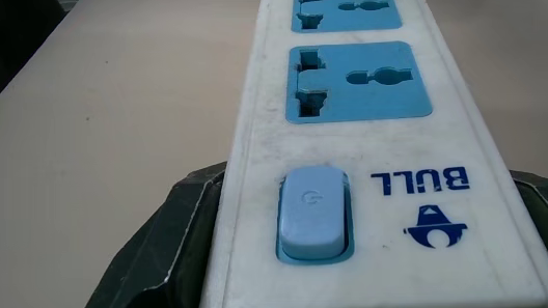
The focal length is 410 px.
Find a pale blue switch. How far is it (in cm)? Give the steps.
Position in the image: (312, 224)
Edge pixels: (311, 166), (311, 259)
Span in the image = 259 − 166 = 93 px
Physical span ≈ 1.6 cm
Depth = focal length × physical span / span in the image = 410 × 1.6 / 93 = 7.1 cm
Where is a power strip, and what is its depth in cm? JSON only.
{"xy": [375, 229], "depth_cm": 6.7}
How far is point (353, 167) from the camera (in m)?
0.076
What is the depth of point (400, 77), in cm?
10.1
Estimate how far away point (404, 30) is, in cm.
11.6
